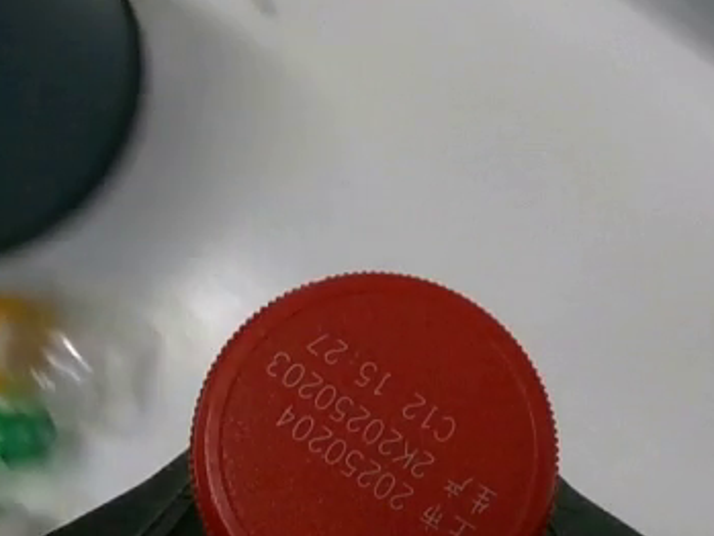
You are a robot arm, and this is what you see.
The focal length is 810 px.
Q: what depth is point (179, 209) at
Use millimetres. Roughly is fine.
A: Looks like 489mm.
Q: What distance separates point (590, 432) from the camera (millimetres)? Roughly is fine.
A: 456mm or so.
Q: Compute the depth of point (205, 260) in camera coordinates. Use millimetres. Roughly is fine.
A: 483mm or so.
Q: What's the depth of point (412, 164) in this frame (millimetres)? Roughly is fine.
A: I'd say 488mm.
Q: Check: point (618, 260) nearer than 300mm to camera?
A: No.
